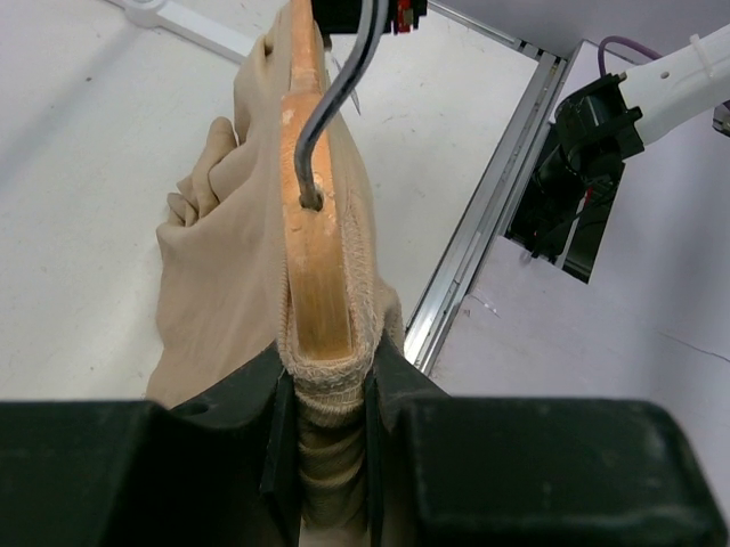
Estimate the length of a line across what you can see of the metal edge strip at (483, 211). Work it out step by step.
Actual size ≈ 4.8 cm
Endpoints: (469, 204), (504, 221)
Apparent size = sqrt((504 - 469)^2 + (221 - 204)^2) = 39 px
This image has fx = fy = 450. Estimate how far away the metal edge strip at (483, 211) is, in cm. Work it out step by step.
Depth = focal length * actual size / apparent size = 450 * 4.8 / 39 = 55.4 cm
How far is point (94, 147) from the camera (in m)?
0.510
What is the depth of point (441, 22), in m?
0.674
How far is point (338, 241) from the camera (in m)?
0.101
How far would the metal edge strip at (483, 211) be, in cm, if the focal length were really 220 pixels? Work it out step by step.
Depth = focal length * actual size / apparent size = 220 * 4.8 / 39 = 27.1 cm
